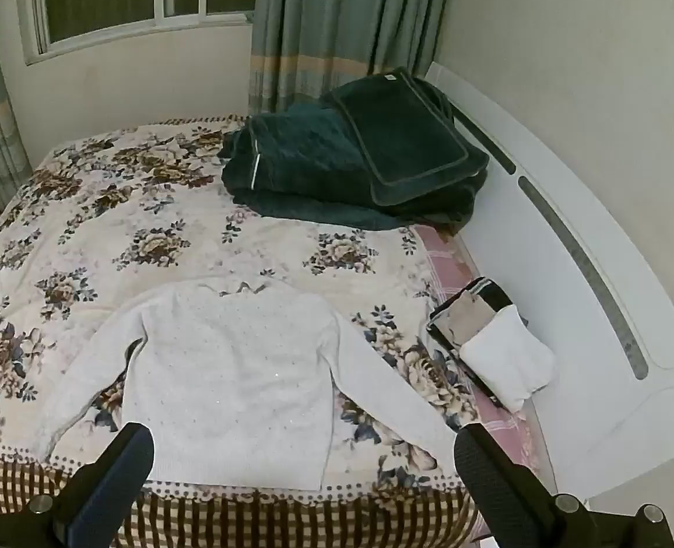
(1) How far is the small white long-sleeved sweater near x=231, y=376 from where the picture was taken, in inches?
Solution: 28.5
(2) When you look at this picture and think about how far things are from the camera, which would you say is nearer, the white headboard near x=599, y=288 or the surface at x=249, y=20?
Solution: white headboard near x=599, y=288
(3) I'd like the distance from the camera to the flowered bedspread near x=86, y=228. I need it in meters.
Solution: 0.990
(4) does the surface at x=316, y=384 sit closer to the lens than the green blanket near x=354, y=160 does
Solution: Yes
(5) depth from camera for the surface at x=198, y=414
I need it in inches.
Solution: 25.7
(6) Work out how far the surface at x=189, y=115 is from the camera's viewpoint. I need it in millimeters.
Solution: 1751
